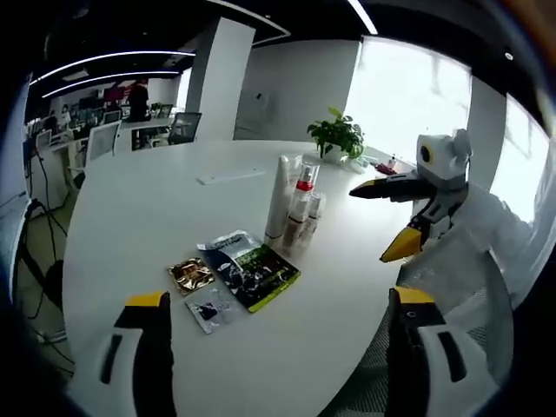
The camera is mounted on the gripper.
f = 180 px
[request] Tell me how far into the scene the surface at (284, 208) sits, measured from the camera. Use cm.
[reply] Approximately 30.2 cm.
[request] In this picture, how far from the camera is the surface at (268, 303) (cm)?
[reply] Looks like 24.5 cm.
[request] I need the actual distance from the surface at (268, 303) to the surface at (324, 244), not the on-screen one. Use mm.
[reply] Looks like 199 mm.
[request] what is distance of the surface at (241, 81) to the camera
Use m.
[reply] The camera is 2.469 m from the surface at (241, 81).
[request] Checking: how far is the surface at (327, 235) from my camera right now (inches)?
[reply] Its depth is about 16.8 in.
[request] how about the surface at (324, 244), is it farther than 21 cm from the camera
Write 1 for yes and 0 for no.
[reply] 1
